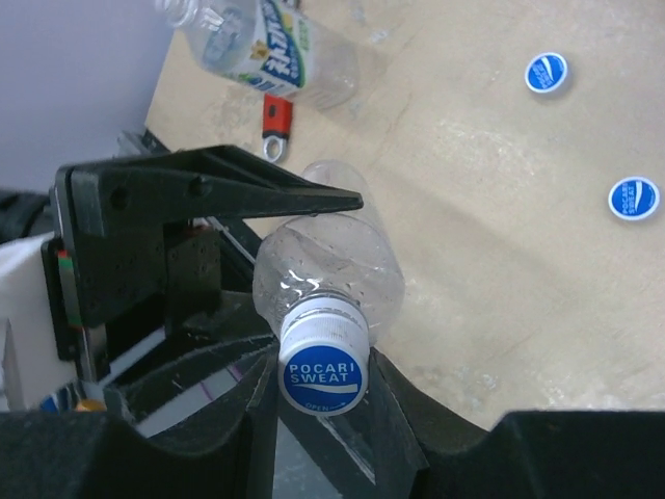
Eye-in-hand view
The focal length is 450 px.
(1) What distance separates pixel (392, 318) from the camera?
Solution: Maybe 183 mm.
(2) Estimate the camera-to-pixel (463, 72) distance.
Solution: I'd estimate 381 mm.
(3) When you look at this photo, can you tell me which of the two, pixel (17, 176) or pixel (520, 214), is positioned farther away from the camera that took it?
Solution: My answer is pixel (17, 176).
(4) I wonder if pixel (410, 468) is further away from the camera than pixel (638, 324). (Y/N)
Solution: N.
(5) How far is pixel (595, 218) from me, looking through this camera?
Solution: Pixel (595, 218) sits about 325 mm away.
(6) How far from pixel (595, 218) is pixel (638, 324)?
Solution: Around 79 mm.
